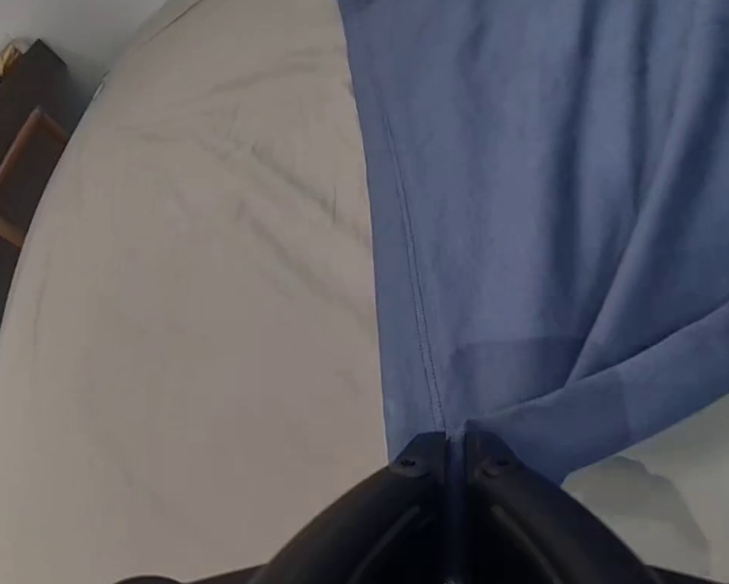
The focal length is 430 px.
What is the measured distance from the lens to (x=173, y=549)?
0.730 ft

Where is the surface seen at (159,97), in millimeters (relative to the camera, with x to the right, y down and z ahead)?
(-308, -267, 548)

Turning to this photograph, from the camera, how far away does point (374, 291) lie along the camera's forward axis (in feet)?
0.685

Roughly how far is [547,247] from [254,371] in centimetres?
16.4

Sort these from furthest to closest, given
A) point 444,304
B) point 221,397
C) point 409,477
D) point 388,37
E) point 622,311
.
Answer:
point 388,37, point 221,397, point 444,304, point 622,311, point 409,477

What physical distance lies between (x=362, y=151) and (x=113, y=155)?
0.480m

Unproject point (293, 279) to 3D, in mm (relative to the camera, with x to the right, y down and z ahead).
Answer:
(-40, -7, 243)

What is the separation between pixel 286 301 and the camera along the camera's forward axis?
0.239 meters

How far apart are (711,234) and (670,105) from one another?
6.9cm

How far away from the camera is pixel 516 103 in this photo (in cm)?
19.7

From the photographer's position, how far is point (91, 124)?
0.754 metres

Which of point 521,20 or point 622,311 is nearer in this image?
point 622,311

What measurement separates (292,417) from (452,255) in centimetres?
11.0

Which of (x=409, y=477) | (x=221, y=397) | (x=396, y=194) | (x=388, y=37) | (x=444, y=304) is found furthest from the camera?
(x=388, y=37)

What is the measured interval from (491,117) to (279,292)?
5.89 inches

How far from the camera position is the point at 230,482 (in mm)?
215

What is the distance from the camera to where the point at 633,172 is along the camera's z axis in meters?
0.151

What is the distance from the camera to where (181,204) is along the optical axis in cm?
35.5

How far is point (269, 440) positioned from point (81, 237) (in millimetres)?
437

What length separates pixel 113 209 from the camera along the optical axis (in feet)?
1.477

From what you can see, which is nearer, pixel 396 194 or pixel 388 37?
pixel 396 194

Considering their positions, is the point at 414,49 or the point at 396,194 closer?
the point at 396,194

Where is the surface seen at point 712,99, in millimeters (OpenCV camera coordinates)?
(152, -85, 135)
